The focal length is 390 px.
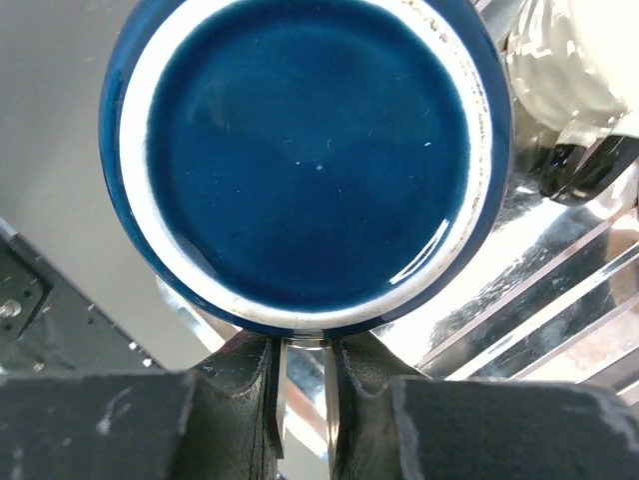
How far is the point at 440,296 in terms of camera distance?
23.7 cm

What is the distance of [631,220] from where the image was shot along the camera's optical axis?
0.669 ft

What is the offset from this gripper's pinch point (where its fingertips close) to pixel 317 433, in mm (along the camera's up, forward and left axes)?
(-113, 124, -2)

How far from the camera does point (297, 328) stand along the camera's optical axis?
8.7cm

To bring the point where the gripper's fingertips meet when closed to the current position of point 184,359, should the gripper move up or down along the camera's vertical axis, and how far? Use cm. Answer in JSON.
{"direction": "down", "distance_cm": 6.7}

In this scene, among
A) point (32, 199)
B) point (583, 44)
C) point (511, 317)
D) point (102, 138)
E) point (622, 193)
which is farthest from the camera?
point (32, 199)

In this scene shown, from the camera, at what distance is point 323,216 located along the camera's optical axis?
79 mm

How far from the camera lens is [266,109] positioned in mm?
71

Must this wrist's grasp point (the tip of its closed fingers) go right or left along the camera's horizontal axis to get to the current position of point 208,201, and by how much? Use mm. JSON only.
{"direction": "left", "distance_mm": 18}

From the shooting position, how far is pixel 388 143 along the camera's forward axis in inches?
2.87

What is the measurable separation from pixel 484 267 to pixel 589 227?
0.057 meters

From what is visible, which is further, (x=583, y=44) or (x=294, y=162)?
(x=583, y=44)

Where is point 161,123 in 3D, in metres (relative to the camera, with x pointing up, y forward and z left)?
(0.022, 0.070, 0.029)

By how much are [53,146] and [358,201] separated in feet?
0.942

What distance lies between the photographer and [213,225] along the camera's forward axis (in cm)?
7.9

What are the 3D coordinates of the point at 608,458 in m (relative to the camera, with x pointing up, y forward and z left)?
(-0.017, 0.030, -0.023)

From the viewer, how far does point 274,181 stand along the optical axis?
7.7 centimetres

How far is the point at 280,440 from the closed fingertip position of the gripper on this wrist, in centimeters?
7.0

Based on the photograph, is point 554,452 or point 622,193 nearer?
point 554,452

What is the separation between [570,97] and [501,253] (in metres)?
0.100

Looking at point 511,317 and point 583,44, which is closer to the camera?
point 583,44

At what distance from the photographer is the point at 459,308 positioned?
0.235m

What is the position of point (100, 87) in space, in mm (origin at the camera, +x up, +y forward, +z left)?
(103, 257, 145)

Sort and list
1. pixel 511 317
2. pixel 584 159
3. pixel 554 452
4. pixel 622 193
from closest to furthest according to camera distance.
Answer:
1. pixel 554 452
2. pixel 584 159
3. pixel 622 193
4. pixel 511 317

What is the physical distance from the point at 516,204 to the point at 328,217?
0.173 meters
